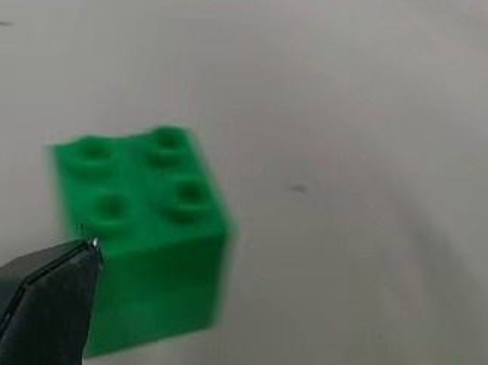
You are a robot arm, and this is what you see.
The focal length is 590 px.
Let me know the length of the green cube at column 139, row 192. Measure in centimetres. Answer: It comes to about 4.7cm.
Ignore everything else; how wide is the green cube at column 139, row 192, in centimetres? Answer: The green cube at column 139, row 192: about 2.6cm.
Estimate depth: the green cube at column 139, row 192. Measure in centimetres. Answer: About 12.4cm from the camera.
